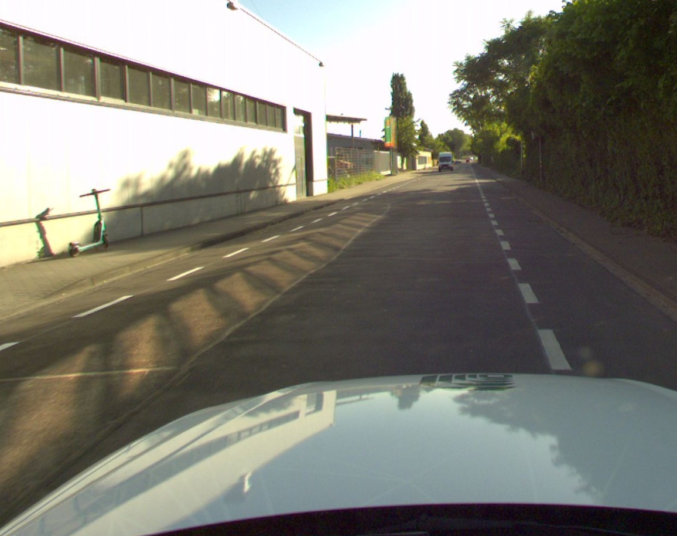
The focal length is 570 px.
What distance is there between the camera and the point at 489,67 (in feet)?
92.0

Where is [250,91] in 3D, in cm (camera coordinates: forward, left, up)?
(2153, 315, 650)

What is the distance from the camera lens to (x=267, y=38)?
904 inches

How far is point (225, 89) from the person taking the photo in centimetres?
2019

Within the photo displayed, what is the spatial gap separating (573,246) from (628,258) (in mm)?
1668

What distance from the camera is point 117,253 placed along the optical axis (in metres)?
12.2

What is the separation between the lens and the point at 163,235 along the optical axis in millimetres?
14687

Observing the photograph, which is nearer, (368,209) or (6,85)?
(6,85)

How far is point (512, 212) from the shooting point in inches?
591

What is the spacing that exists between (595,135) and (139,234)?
1204cm

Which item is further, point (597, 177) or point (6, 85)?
point (597, 177)

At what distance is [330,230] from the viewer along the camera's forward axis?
12825 millimetres

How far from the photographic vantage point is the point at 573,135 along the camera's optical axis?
16422 millimetres

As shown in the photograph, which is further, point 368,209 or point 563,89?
point 368,209

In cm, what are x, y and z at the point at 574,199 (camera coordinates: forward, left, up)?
(1754, -776, 210)

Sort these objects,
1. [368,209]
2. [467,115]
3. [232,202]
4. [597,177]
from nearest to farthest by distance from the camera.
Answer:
[597,177] < [368,209] < [232,202] < [467,115]

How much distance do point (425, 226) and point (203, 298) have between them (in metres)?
6.37

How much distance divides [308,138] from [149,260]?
63.1 feet

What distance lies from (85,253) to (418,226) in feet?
21.2

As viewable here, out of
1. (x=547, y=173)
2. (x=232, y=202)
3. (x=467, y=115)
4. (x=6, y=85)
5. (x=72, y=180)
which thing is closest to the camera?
(x=6, y=85)

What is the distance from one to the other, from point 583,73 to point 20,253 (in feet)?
36.0

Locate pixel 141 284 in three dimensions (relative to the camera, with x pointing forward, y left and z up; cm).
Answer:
(900, 266, -15)

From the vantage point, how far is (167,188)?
637 inches
